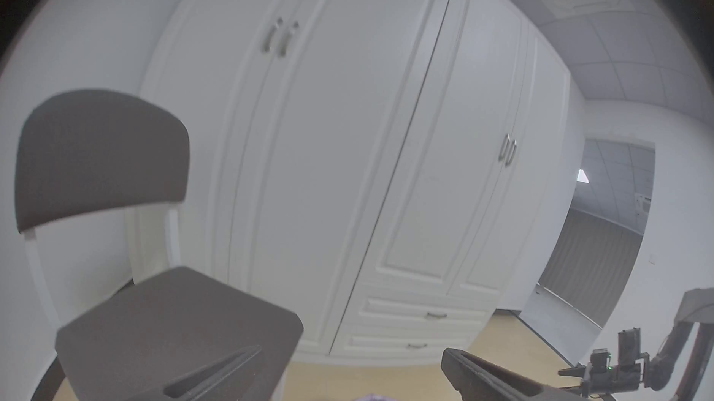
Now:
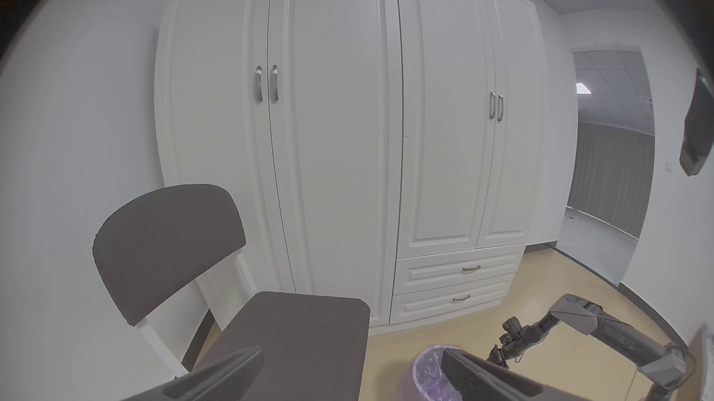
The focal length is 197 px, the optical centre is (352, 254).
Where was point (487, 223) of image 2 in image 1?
[466, 270]
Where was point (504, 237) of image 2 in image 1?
[478, 291]
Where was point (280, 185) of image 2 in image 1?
[249, 147]
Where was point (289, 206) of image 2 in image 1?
[250, 175]
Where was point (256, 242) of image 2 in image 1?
[200, 206]
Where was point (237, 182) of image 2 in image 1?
[205, 129]
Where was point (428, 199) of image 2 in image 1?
[412, 222]
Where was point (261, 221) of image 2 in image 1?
[213, 182]
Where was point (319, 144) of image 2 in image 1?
[310, 117]
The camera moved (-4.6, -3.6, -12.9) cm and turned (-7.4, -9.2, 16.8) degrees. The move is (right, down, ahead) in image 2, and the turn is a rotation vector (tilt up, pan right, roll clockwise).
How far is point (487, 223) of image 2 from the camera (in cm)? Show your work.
Match in image 1: (466, 270)
Lens distortion: too large to triangulate
Estimated depth ≈ 76.6 cm
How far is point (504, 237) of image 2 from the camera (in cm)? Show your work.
Match in image 1: (478, 291)
Lens distortion: too large to triangulate
Estimated depth ≈ 82.4 cm
